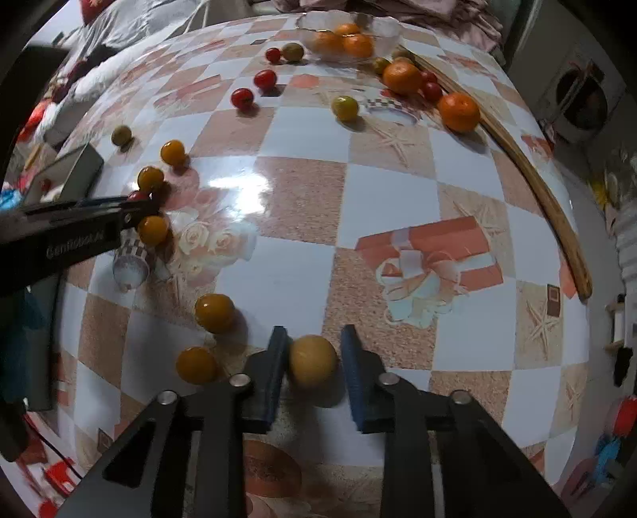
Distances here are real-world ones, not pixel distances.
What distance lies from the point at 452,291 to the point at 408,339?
0.041 m

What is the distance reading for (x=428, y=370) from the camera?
0.393 ft

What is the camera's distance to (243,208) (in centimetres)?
15.2

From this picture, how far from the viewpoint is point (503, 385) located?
111mm

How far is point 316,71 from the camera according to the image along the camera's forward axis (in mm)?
198

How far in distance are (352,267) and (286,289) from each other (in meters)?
0.040

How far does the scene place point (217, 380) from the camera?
0.124 m

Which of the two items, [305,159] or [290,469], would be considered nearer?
[290,469]

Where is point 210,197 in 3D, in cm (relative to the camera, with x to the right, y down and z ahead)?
(-7.2, -5.2, 15.7)

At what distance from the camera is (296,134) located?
0.169m

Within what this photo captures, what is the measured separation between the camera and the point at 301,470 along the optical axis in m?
0.107

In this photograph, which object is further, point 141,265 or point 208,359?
point 141,265

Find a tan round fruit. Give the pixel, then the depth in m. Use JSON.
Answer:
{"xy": [313, 361], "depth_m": 0.107}

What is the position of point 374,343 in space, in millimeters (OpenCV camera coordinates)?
(34, 39, 126)

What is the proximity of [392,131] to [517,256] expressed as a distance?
138mm

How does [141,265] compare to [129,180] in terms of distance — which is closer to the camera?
[141,265]

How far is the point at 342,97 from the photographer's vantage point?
0.156m

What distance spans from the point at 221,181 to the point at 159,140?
0.361ft
